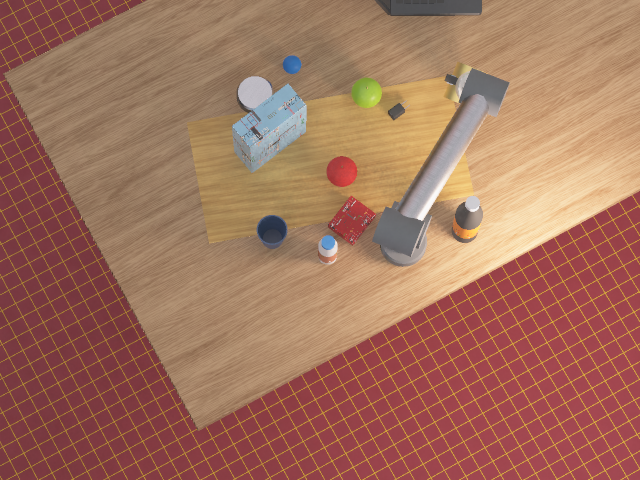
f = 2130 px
Judge whether the ball seen at (291,64) lies more than 30 feet away from the camera. Return a boolean. Answer: False
What's the depth of the spot at pixel (471,289) in this frame? Answer: 18.0 feet
what is distance between the bottle seen at (467,220) and the box seen at (351,220) Answer: 0.9 feet
depth check: the box seen at (351,220) beyond the spot at pixel (7,25)? Return a boolean. Answer: False
From where the camera stands, is the spot at pixel (449,298) or the bottle seen at (467,220) closer? Answer: The bottle seen at (467,220)
Estimate depth: the spot at pixel (233,134). Answer: 15.4 feet
Give me the depth of the spot at pixel (359,274). Answer: 15.6 feet
Find the depth of the spot at pixel (577,354). Answer: 17.9 feet
